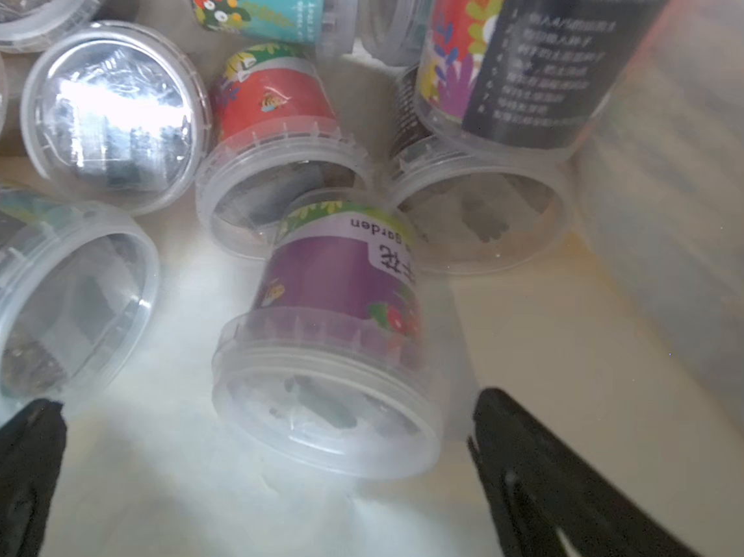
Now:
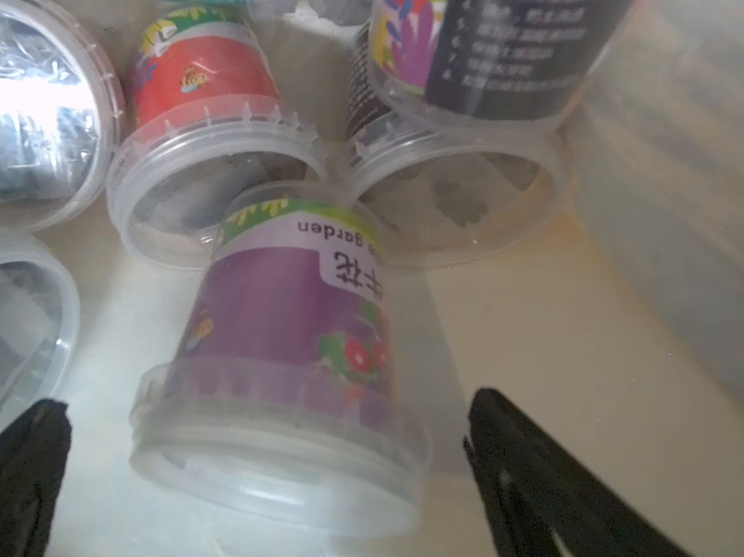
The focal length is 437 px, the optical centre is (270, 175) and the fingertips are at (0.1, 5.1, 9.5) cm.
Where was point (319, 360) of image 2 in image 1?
[368, 319]
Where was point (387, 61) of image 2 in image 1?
[433, 96]
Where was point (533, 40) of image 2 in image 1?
[548, 87]
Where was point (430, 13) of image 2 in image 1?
[471, 62]
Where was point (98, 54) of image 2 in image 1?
[197, 79]
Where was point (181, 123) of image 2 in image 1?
[264, 134]
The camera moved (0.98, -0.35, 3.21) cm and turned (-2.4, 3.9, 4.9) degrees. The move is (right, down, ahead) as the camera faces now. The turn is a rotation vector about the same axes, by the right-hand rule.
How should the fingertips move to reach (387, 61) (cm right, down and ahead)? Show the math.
Match in image 1: (433, 96)
Lens distortion: small, but non-square pixels can throw off triangulation
Depth ≈ 12.6 cm
Right of the camera ≈ 3.4 cm
Down from the camera ≈ -3.1 cm
Offset = (right, down, depth) - fingertips = (3.4, -3.1, 12.6) - (0.1, 5.1, 9.5) = (3.3, -8.2, 3.1) cm
Would the fingertips close on that exact spot? no
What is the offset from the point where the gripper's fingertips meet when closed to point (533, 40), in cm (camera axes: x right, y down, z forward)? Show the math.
Match in image 1: (548, 87)
Lens distortion: small
Without the rotation = (548, 87) rotated by (2.4, -3.9, -4.9) degrees = (502, 50)
Disparity in x = 502 - 533 = -31 px
Pixels from centre = 502 - 270 = 232 px
Depth = (focal length · move right - pixels from centre · move ahead) / disparity = (437 · 0.98 - 232 · 3.21) / (-31) = (428.26 - 744.72) / (-31) = -316.46 / (-31) = 10.2 cm
Right of the camera ≈ 6.1 cm
Down from the camera ≈ -2.9 cm
Offset = (right, down, depth) - fingertips = (6.1, -2.9, 10.2) - (0.1, 5.1, 9.5) = (6.0, -8.0, 0.7) cm
Would the fingertips close on that exact spot? no
